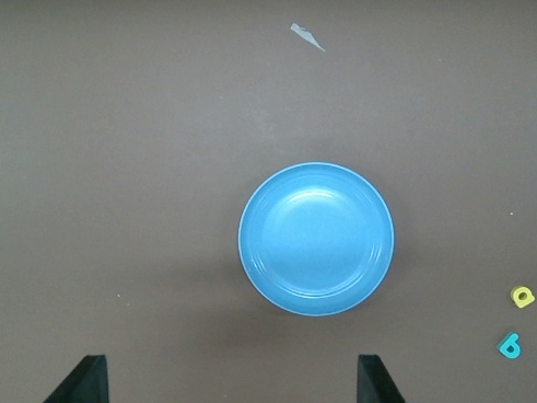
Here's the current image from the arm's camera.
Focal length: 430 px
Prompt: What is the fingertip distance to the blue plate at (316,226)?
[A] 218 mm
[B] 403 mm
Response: B

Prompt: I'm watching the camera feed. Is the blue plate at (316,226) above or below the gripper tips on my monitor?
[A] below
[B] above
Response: B

